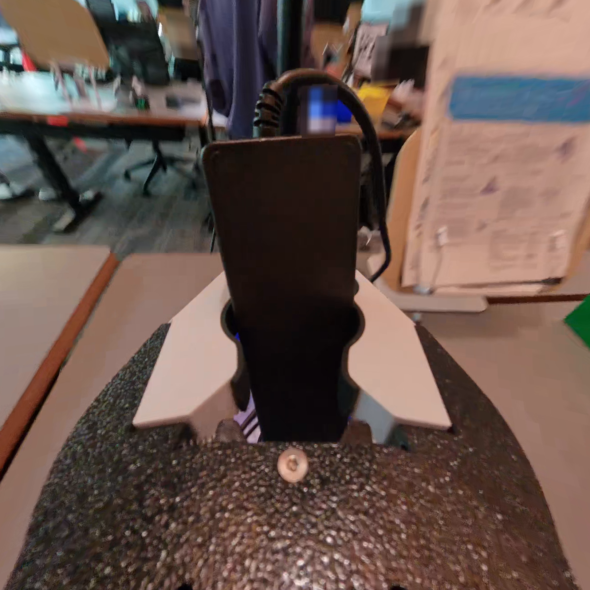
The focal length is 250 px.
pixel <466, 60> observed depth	299 millimetres.
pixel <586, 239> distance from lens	398 millimetres.
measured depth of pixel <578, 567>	266 millimetres.
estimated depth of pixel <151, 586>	36 millimetres.
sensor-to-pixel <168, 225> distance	1867 millimetres.
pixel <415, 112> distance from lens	1494 millimetres.
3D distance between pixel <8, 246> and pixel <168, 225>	1474 millimetres.
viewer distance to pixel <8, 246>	503 millimetres.
